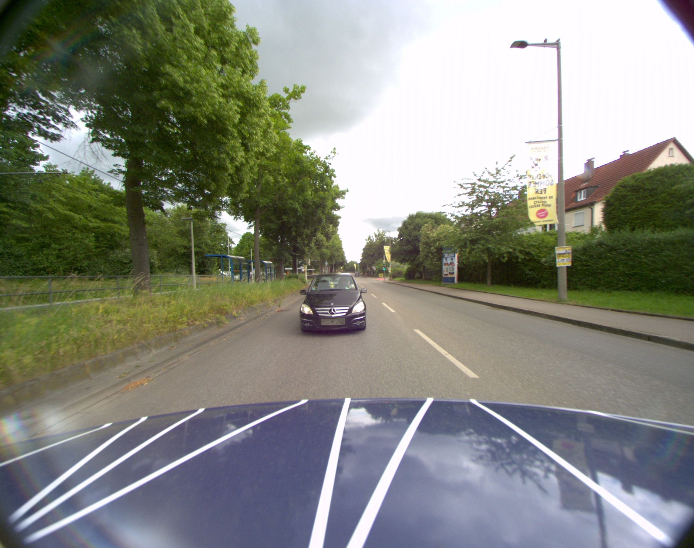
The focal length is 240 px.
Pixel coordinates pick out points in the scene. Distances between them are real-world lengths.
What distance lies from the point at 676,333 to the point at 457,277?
58.5 feet

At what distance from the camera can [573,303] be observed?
10.5 meters

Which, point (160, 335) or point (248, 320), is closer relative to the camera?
point (160, 335)

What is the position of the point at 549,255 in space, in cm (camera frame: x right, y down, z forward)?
(1244, -131, 1505)

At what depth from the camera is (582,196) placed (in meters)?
23.4

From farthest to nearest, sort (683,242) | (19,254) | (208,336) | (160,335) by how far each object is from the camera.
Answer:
1. (19,254)
2. (683,242)
3. (208,336)
4. (160,335)

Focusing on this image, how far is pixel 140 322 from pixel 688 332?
12.4m

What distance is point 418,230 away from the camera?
107 ft

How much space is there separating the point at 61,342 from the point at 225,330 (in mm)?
3337

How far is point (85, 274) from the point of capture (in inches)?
786

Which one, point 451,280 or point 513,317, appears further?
point 451,280

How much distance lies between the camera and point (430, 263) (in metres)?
26.9

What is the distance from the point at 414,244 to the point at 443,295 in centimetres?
1652

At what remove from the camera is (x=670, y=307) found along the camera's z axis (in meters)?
8.23

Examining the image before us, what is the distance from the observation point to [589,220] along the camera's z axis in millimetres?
20300

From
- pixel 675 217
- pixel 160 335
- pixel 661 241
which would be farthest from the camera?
pixel 675 217

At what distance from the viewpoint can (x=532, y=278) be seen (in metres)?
16.3

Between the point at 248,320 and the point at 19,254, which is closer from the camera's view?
the point at 248,320

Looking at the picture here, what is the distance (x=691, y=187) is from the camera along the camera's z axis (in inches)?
350

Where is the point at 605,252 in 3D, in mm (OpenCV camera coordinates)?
(12437, -1155, 11771)

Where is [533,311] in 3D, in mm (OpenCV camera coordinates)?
(7167, 1357, 9420)

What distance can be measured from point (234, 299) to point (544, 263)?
56.9 feet

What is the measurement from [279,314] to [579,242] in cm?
1749
